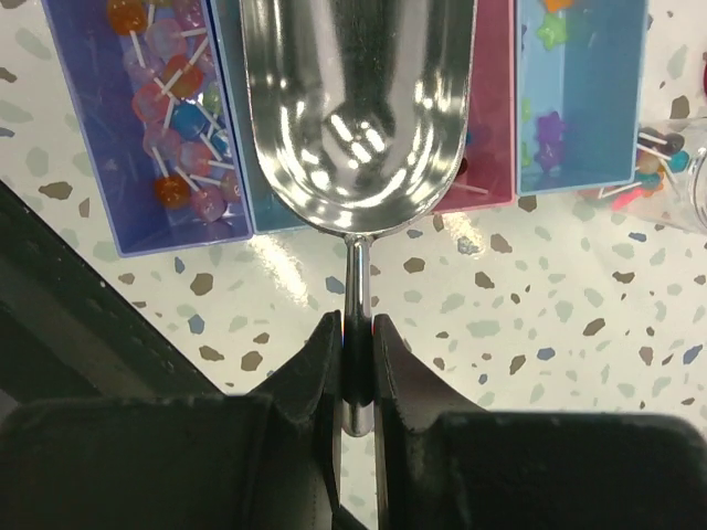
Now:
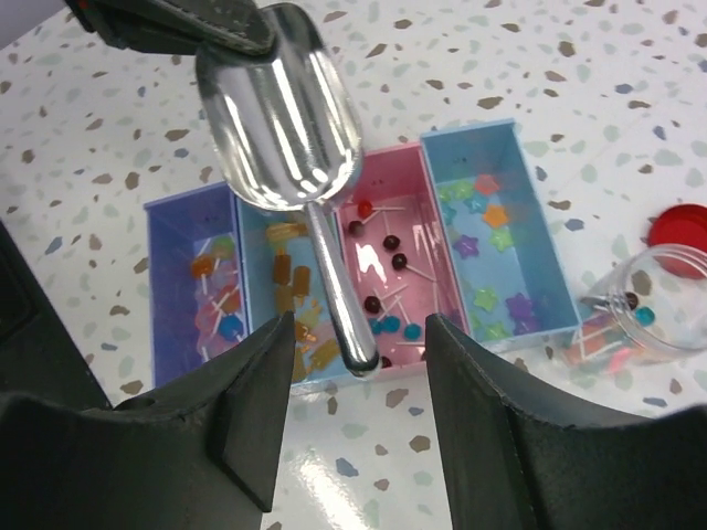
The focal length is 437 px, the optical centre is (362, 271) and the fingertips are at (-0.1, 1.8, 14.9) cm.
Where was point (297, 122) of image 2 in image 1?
out of view
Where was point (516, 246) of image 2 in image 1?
[567, 45]
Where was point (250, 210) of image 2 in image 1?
out of view
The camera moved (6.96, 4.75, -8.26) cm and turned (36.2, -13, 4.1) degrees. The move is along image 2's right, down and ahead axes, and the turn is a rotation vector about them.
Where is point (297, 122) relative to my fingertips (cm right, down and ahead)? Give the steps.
Match in image 1: out of view, so can't triangulate
Depth ≈ 19.0 cm
Right of the camera = (x - centre x) · depth / focal length = (297 - 362) · 19.0 / 437 = -2.8 cm
Down from the camera = (y - centre y) · depth / focal length = (122 - 271) · 19.0 / 437 = -6.5 cm
Offset = (right, down, depth) - fingertips = (-2.8, -6.5, 19.0) - (-0.1, 1.8, 14.9) = (-2.7, -8.3, 4.1) cm
Between the fingers? no
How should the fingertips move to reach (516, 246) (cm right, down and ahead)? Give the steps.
Match in image 1: (567, 45)
Lens distortion: small
Without the rotation = (567, 45) rotated by (-36.2, 13, -4.1) degrees = (663, 313)
Shift in x = 663 - 516 = 147 px
Pixels from centre = 663 - 362 = 301 px
Depth = (focal length · move right - pixels from centre · move ahead) / shift = (437 · 6.96 - 301 · (-8.26)) / 147 = (3041.52 - (-2486.26)) / 147 = 5527.78 / 147 = 37.6 cm
Right of the camera = (x - centre x) · depth / focal length = (516 - 362) · 37.6 / 437 = 13.3 cm
Down from the camera = (y - centre y) · depth / focal length = (246 - 271) · 37.6 / 437 = -2.2 cm
Offset = (right, down, depth) - fingertips = (13.3, -2.2, 37.6) - (-0.1, 1.8, 14.9) = (13.4, -4.0, 22.7) cm
Between the fingers? no
